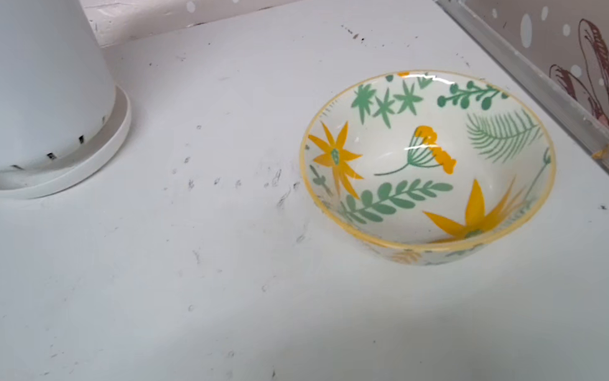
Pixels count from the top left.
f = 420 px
Question: Which is nearer in depth, the spot at (153, 287) or the spot at (280, 373)?
Answer: The spot at (280, 373).

Question: I'd like the distance from the camera to the spot at (507, 294). Answer in cm. Round it.
Answer: About 21 centimeters.

Question: How far from the camera would you say the spot at (339, 63) is? Answer in cm. Round it.
Answer: About 36 centimeters.

Question: What distance separates the spot at (377, 306) from the camera? Answer in cm. Round it.
Answer: About 21 centimeters.

